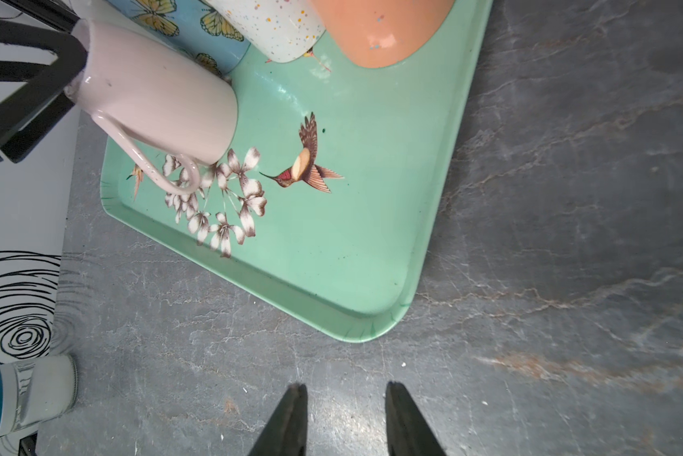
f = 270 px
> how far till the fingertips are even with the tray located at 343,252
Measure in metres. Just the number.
0.108
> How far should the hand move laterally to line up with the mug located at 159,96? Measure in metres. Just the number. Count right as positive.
-0.147
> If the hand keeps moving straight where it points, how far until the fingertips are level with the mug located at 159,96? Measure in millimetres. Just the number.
171
